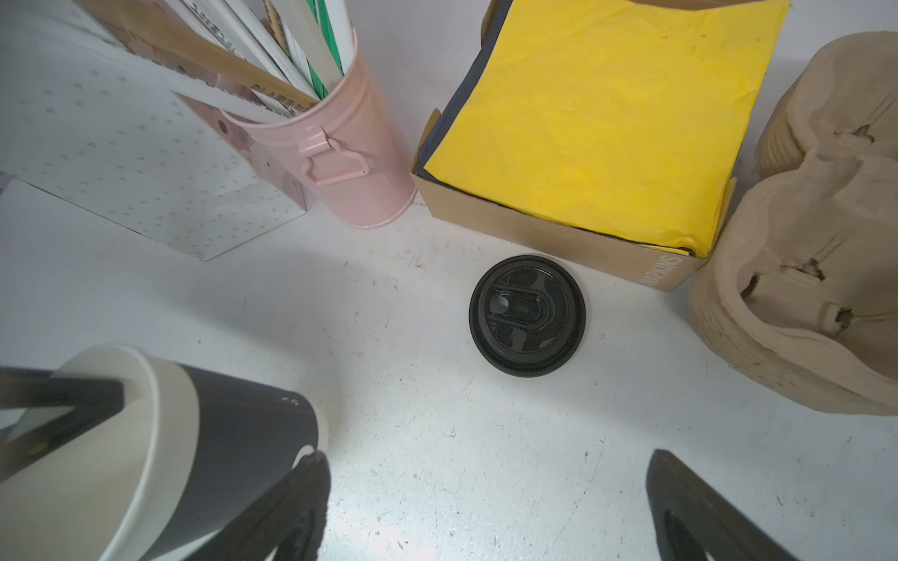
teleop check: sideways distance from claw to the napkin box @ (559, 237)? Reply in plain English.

Estimate: 6.3 centimeters to the right.

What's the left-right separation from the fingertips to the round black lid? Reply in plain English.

My estimate is 4.1 centimeters to the right.

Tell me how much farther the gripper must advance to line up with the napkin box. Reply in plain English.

Still 15.7 centimeters.

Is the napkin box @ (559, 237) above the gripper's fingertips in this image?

Yes.

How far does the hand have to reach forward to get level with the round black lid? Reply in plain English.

That'd be 13.7 centimeters.

